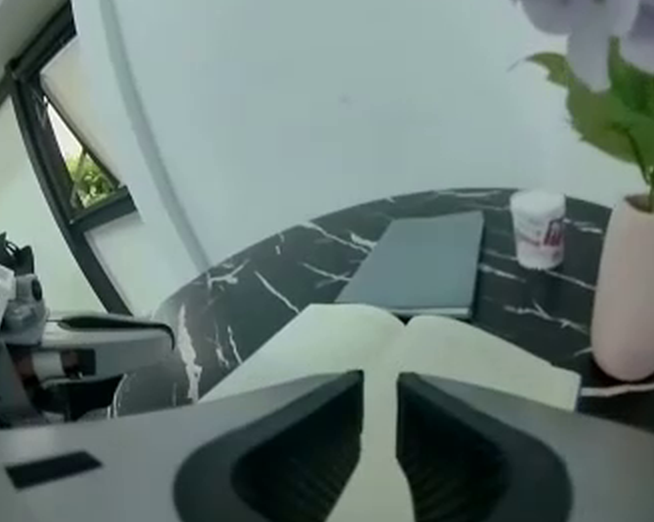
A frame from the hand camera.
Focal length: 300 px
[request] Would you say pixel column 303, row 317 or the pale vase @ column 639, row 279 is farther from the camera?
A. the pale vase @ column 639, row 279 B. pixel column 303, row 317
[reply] B. pixel column 303, row 317
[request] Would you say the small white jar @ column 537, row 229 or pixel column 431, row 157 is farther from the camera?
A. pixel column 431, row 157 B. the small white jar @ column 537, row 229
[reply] A. pixel column 431, row 157
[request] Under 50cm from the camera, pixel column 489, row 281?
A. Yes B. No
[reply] A. Yes
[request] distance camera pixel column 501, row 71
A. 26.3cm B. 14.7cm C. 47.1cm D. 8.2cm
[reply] C. 47.1cm
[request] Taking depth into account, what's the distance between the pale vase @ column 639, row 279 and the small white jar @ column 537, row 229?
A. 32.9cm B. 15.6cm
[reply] B. 15.6cm
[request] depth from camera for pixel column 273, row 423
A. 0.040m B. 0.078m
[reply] B. 0.078m
